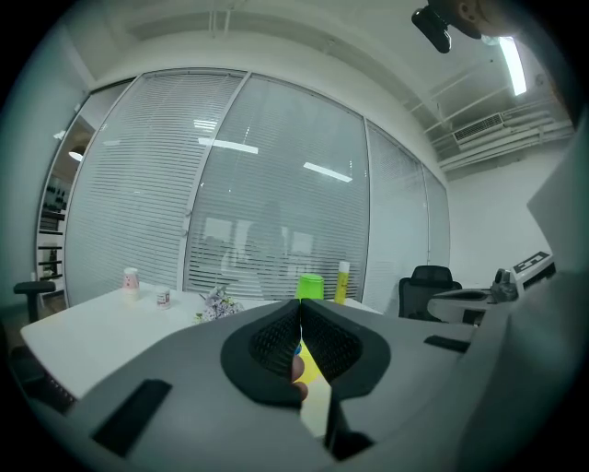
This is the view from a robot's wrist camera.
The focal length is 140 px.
**From the viewpoint of this shot, is the point at 205,178 under 110 cm away? Answer yes or no.**
Yes.

**Assess if the point at 366,165 is at a larger distance from the camera than the point at 310,238. Answer yes or no.**
Yes.

**How much farther than the point at 192,311 is the point at 385,218 from the camera?**
Around 60.1 cm.

**Find the distance between the point at 322,159 and the camera.**
Around 83.1 cm.

**How far is the point at 385,218 located from the point at 310,238?**
Around 68.6 cm.

